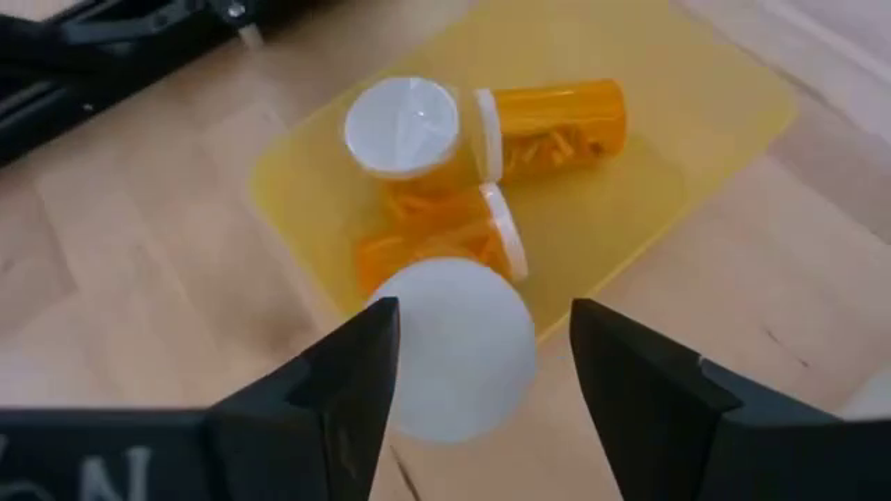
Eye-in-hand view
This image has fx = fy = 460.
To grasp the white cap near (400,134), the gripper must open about 4.3 centimeters.
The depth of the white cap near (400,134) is 17.2 centimeters.
